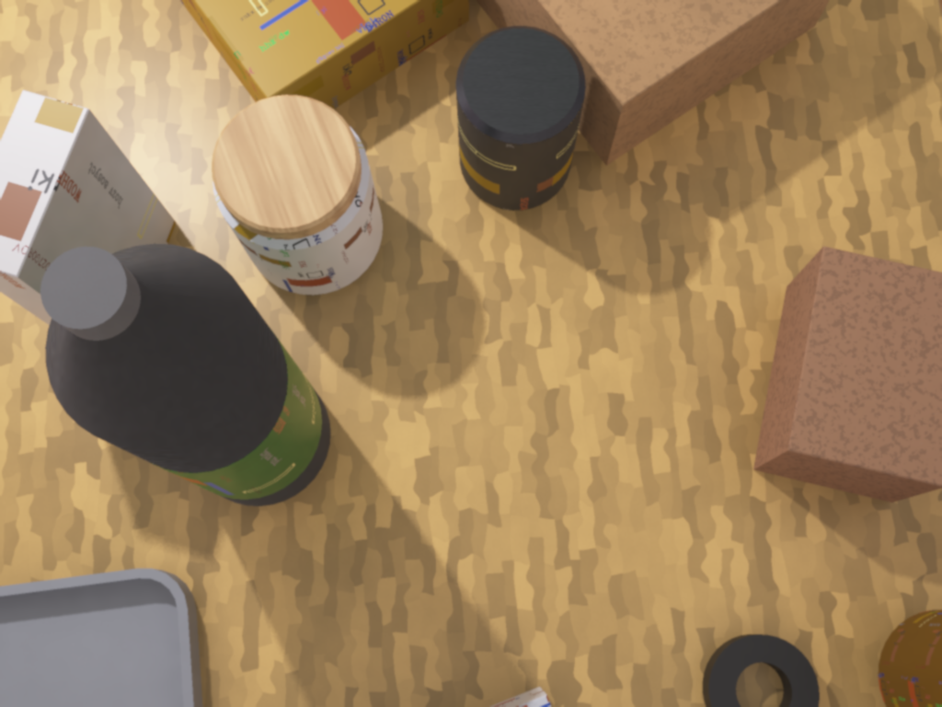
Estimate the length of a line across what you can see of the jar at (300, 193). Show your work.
Physical size ≈ 8.6 cm
Endpoints: (231, 228), (367, 160)
Apparent size = √((367 - 231)² + (228 - 160)²) = 152 px
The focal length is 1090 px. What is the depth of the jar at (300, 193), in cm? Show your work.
Depth = focal length × physical size / apparent size = 1090 × 8.6 / 152 = 61.7 cm
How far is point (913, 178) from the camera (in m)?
0.716
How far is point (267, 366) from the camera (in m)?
0.479
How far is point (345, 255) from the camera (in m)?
0.650
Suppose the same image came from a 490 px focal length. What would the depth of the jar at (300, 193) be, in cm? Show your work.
Depth = focal length × physical size / apparent size = 490 × 8.6 / 152 = 27.7 cm
